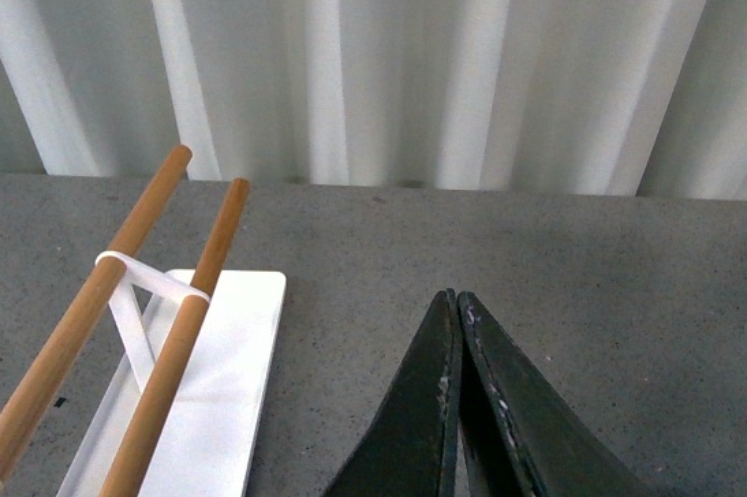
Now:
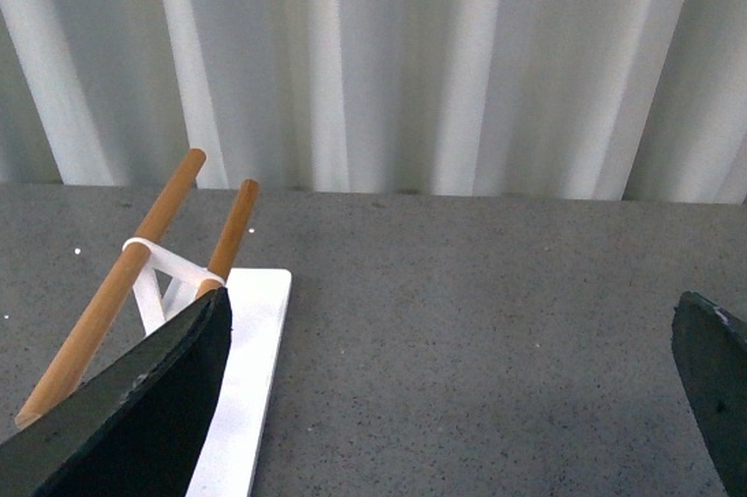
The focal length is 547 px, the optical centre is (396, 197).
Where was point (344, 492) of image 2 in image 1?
out of view
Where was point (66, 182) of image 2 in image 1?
[49, 172]
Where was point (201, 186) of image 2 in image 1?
[192, 177]
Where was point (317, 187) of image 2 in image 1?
[314, 179]
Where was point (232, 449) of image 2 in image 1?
[219, 477]
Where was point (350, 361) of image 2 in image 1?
[347, 375]
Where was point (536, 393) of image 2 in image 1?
hidden
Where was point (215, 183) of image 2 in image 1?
[207, 174]
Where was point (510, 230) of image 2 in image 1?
[518, 228]
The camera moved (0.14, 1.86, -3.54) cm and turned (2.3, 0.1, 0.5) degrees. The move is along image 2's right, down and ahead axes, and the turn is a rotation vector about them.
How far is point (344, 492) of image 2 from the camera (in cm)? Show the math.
Same point in image 1: out of view, so can't triangulate
Depth by eye ≈ 34.6 cm
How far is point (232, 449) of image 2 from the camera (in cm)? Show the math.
Same point in image 1: (219, 477)
Lens distortion: small
Without the rotation = (219, 477) rotated by (-2.3, -0.1, -0.5) degrees = (217, 507)
Shift in y = 507 − 449 = 58 px
Pixels from centre = 507 − 197 = 310 px
Depth = (focal length × move down − pixels from centre × move ahead) / shift = (547 × 1.86 − 310 × (-3.54)) / 58 = (1017.42 − (-1097.4)) / 58 = 2114.82 / 58 = 36.5 cm
